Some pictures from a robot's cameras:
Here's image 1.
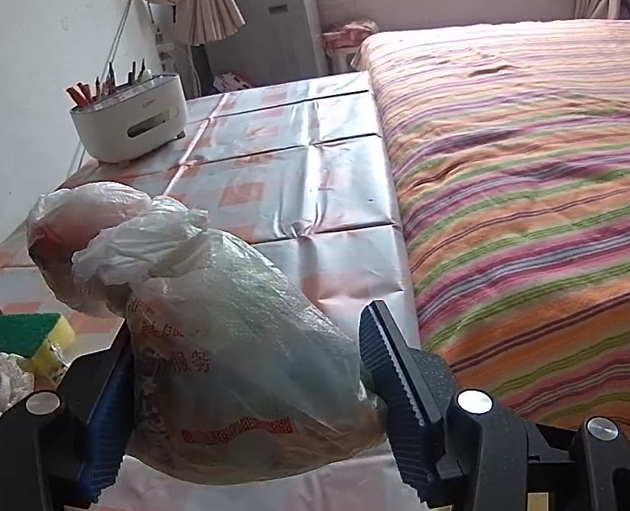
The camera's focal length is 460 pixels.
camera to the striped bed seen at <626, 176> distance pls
~409 mm.

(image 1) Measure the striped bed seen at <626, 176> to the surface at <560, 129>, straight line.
~149 mm.

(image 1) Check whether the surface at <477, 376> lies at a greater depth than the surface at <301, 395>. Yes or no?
Yes.

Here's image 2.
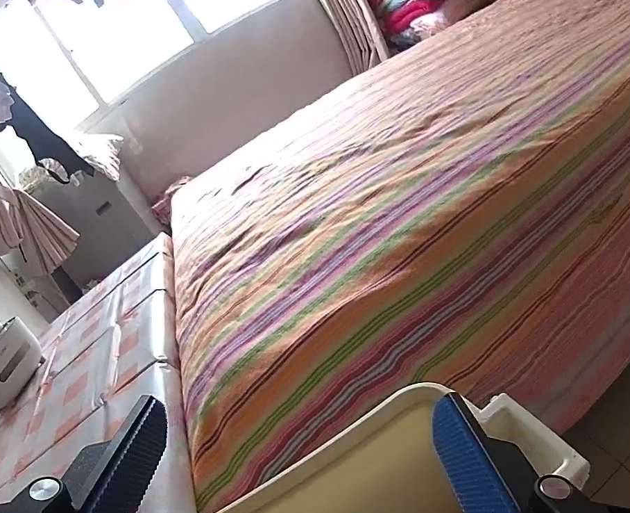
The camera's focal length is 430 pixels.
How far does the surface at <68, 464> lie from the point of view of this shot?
~393 mm.

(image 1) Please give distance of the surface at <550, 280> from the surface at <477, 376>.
~97 mm.

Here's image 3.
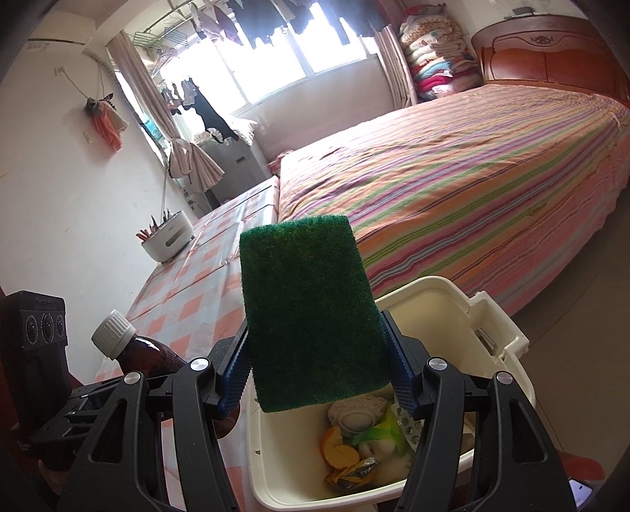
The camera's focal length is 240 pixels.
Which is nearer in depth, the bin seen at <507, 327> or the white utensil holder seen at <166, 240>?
The bin.

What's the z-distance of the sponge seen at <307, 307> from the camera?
~104 mm.

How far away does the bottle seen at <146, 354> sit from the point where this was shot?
~114 mm.

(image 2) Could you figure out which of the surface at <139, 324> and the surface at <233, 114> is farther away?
The surface at <233, 114>.

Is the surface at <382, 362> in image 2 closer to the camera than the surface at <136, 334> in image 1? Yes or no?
No.

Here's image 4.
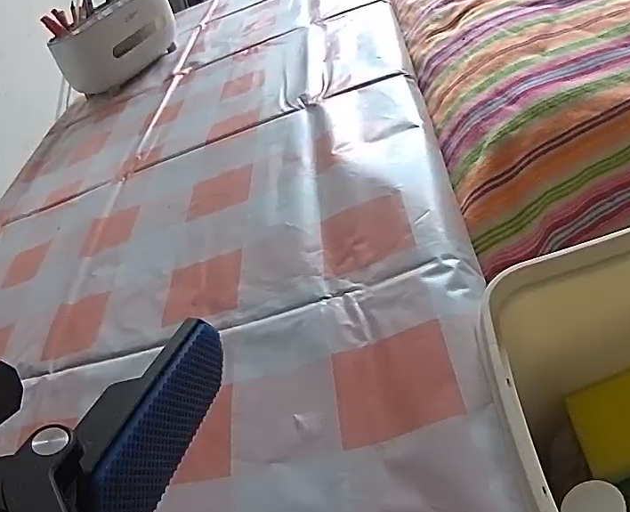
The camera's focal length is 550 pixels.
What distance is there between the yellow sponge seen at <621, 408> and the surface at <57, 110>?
~1239 mm.

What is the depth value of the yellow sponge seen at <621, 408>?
~289 mm.

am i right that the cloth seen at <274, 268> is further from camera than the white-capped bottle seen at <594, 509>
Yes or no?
Yes.

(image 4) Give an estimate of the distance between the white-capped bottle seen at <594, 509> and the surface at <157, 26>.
~861 mm.

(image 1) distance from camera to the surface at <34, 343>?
~329 mm.

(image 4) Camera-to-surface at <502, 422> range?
~208 mm.

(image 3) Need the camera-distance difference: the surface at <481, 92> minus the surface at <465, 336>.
~893 mm.

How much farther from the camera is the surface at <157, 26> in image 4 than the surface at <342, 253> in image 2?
380 mm.

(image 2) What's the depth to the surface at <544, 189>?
~388 mm.

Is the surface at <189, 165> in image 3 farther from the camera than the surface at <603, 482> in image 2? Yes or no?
Yes.

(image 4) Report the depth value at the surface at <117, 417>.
~90 mm.

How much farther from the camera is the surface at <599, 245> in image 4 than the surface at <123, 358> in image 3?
138 mm.

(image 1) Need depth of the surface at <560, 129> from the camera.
~531 mm.

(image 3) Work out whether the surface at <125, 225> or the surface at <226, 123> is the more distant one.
The surface at <226, 123>.

